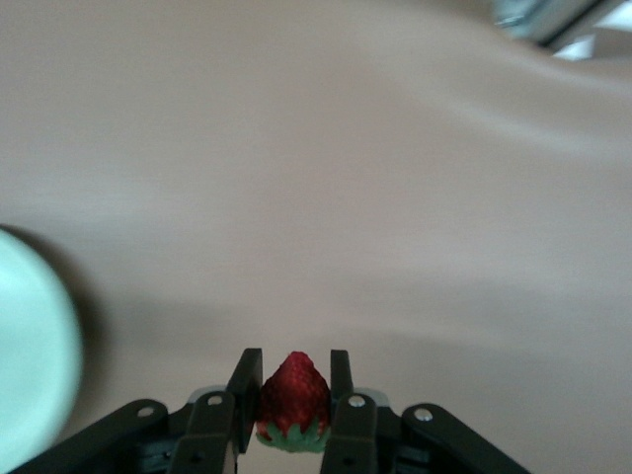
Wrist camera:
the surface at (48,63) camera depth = 29.3 cm
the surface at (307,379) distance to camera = 14.2 cm
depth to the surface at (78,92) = 29.4 cm
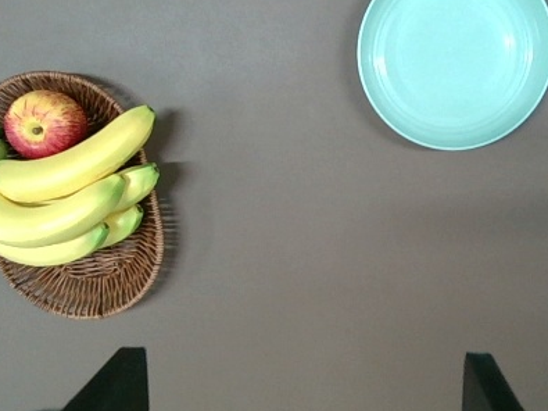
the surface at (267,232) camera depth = 62.2 cm
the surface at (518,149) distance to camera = 55.0 cm
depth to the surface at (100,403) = 13.0 cm
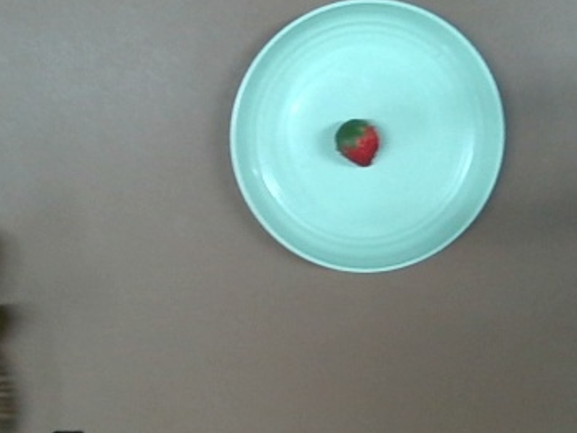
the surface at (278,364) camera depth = 53.2 cm
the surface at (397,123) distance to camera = 48.2 cm
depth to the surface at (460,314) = 51.7 cm
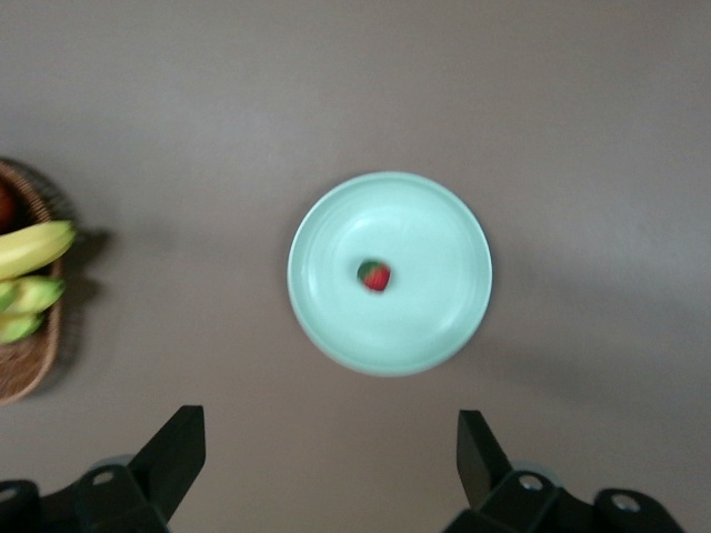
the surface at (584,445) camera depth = 45.9 cm
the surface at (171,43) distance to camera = 42.7 cm
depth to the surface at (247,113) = 43.2 cm
